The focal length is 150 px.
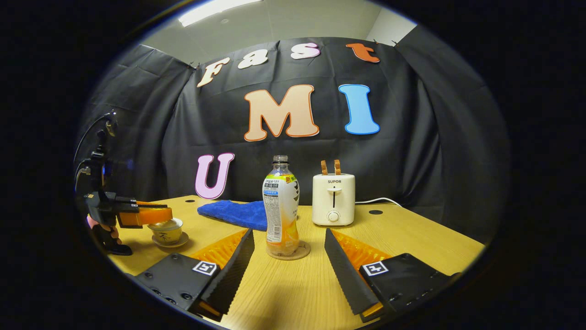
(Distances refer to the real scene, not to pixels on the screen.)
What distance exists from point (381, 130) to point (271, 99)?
1.885 ft

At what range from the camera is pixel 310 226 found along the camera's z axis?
425mm

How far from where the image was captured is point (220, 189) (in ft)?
2.44

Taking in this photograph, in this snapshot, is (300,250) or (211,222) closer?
(300,250)

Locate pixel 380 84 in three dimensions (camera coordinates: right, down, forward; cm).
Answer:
(47.2, -51.6, 57.3)

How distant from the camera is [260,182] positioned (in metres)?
0.77

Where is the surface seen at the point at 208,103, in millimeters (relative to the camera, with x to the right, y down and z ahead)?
(-608, -521, 826)

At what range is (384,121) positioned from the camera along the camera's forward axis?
0.59 meters

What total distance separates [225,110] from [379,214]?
101.5cm

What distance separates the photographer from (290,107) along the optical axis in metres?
0.67

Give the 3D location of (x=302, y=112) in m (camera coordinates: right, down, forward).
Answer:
(0.042, -0.303, 0.663)

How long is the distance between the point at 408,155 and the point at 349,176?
45.5cm

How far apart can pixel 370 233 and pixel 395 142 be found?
0.51 metres

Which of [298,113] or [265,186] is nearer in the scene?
[265,186]

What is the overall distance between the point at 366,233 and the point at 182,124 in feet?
4.32

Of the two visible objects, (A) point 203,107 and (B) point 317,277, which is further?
(A) point 203,107

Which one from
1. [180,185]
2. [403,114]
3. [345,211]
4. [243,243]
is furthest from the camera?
[180,185]

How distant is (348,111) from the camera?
627 millimetres

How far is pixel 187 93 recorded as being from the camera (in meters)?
0.86

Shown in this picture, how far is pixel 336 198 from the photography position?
1.302 ft

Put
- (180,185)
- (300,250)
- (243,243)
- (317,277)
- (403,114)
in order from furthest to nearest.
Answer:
(180,185) > (403,114) > (300,250) > (317,277) > (243,243)

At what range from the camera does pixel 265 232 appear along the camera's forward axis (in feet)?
1.24

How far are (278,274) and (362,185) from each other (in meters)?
0.58
